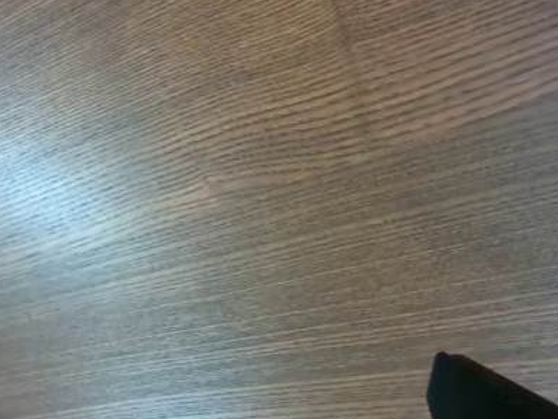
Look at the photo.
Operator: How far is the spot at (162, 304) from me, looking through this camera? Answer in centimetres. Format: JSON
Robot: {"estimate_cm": 22.8}
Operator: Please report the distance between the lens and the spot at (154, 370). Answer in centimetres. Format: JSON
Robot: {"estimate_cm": 23.3}
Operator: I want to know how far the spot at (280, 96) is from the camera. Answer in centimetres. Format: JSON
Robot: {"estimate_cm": 20.6}
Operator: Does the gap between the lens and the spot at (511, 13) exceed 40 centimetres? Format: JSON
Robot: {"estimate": false}
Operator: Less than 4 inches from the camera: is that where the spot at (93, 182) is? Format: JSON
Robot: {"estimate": false}
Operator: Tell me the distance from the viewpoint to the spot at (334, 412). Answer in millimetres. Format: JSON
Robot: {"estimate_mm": 222}
